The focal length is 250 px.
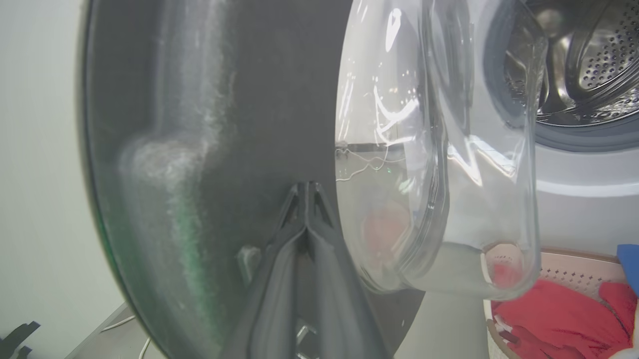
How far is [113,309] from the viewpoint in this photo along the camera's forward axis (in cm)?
75.9

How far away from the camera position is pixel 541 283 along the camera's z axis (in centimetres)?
43.9

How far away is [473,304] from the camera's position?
0.534 m

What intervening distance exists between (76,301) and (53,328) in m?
0.095

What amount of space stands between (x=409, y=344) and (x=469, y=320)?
5.47 inches

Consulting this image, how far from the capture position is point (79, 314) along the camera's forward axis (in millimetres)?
686

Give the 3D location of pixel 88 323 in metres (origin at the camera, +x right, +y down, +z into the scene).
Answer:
(-0.711, 0.467, 0.711)

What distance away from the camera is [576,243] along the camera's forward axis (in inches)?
18.08

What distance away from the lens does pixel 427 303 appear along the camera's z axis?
1.862ft

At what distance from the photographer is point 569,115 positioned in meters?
0.389

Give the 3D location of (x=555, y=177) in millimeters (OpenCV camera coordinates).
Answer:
(437, 9, 431)

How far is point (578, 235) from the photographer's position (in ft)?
1.476

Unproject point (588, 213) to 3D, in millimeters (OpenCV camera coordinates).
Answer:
(496, 75, 421)

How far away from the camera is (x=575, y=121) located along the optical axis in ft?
1.275

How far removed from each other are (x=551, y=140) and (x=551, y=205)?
5.08 inches
